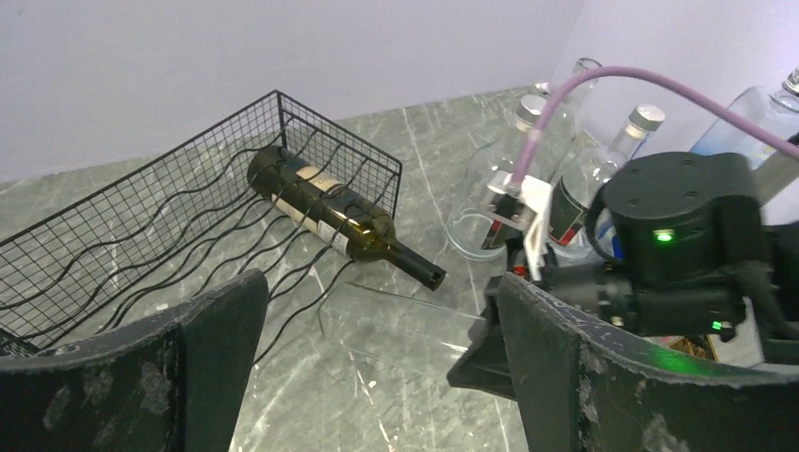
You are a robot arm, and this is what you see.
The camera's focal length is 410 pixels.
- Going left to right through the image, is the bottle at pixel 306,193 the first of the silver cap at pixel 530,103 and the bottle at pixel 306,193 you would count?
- Yes
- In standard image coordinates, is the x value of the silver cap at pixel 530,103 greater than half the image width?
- Yes
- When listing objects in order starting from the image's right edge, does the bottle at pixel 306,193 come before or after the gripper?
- After
